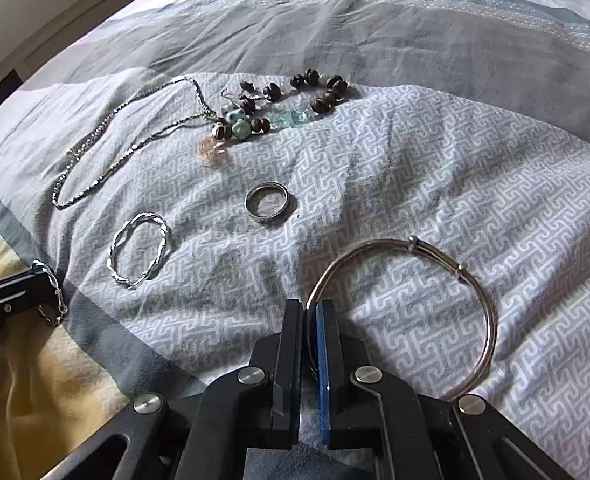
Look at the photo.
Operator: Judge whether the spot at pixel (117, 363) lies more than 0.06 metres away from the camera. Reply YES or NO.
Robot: YES
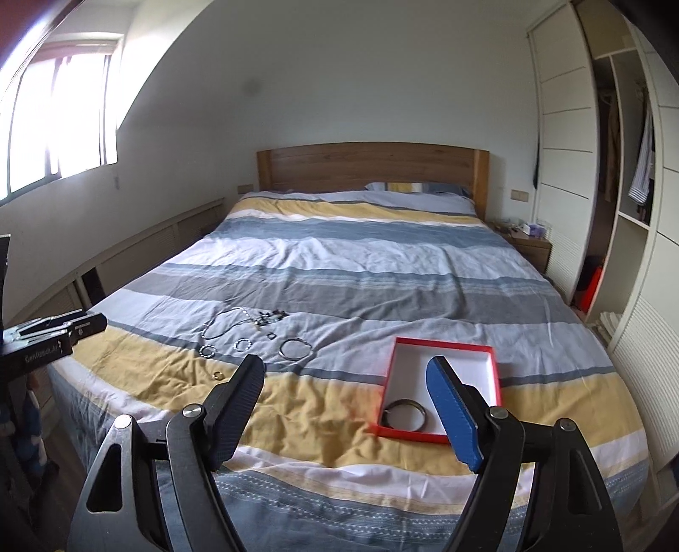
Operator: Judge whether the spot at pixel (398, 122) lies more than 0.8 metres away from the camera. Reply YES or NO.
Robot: YES
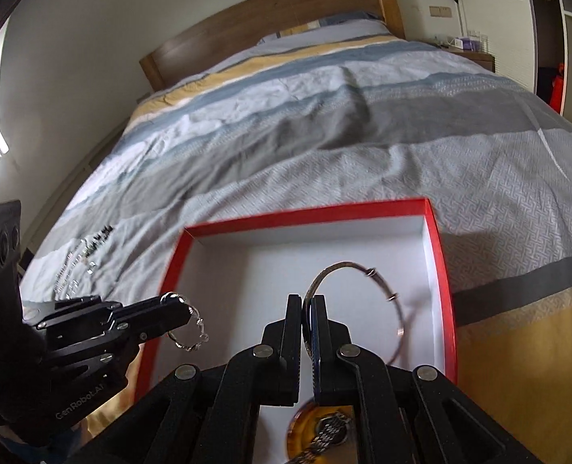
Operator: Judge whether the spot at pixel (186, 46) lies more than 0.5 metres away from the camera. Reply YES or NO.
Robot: YES
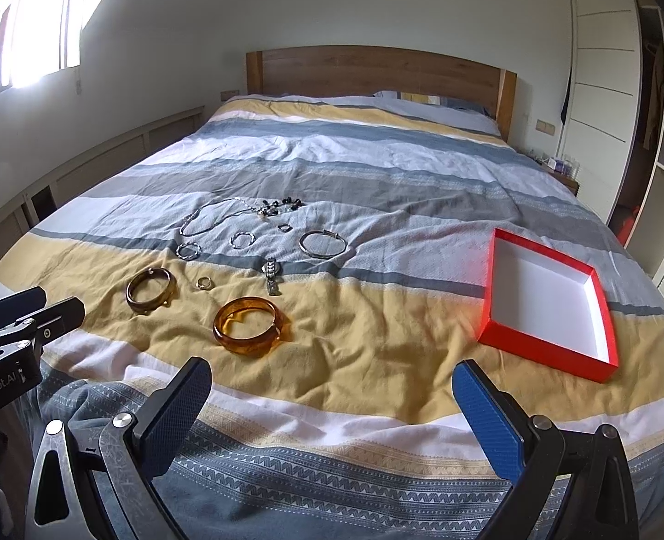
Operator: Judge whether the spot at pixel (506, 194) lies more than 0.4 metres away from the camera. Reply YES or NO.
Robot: YES
